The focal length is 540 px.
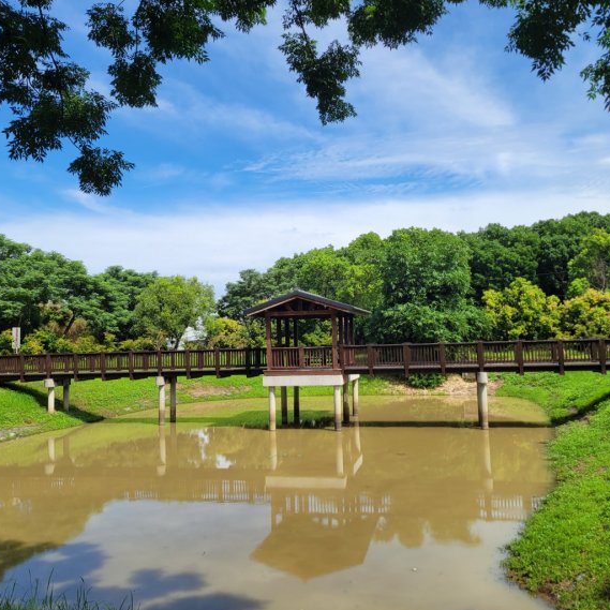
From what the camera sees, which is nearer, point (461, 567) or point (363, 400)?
point (461, 567)

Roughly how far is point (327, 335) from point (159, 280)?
1378 centimetres

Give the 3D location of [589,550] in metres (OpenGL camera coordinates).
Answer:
(3.88, -3.36, -7.39)

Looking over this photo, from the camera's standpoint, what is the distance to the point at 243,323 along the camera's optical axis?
50.4 metres

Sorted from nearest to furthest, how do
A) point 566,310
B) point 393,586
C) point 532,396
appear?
point 393,586 < point 532,396 < point 566,310

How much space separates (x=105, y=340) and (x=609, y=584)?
3684 cm

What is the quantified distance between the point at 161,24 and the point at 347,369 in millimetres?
15210

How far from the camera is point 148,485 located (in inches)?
560

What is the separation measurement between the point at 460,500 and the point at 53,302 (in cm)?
3459

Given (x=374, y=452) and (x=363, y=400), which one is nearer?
(x=374, y=452)

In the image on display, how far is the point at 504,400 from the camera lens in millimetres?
27084

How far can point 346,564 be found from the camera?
8356 mm

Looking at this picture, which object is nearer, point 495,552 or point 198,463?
point 495,552

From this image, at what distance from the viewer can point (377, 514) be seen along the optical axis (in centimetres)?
1084

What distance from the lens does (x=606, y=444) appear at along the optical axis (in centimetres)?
1305

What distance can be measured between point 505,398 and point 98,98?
2526 cm

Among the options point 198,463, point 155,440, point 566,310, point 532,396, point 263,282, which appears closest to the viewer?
point 198,463

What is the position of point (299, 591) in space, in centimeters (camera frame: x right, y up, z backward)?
(-7, -391, -742)

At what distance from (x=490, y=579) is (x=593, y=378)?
2060cm

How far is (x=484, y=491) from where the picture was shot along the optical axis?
39.9ft

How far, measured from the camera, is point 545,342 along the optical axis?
1900 cm

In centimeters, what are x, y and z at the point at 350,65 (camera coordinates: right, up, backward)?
(60, 318, -723)

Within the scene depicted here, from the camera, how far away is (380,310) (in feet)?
106
